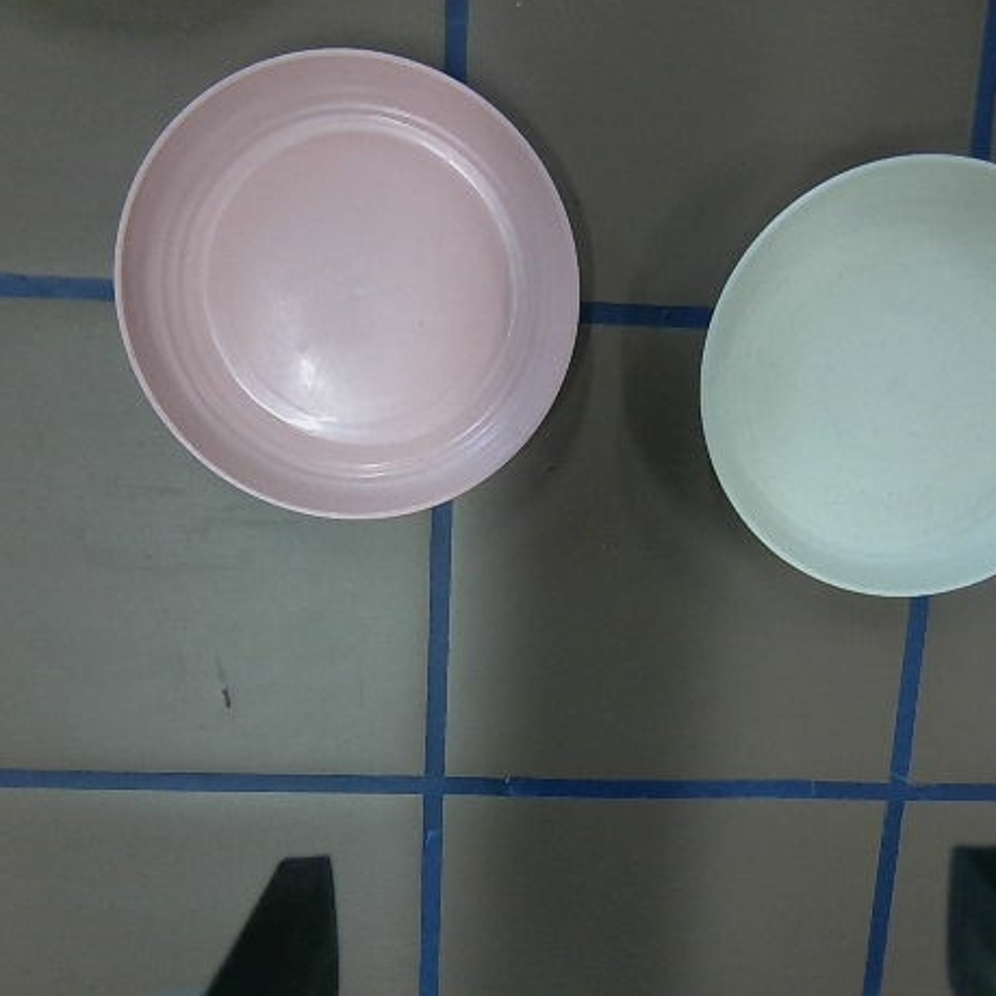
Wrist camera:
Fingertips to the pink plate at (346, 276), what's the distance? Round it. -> About 14 in from the pink plate at (346, 276).
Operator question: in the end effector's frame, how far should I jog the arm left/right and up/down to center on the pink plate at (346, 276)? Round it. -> You'd move 4 in left and 5 in up.
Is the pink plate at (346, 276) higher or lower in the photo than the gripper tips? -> The pink plate at (346, 276) is higher in the photo.
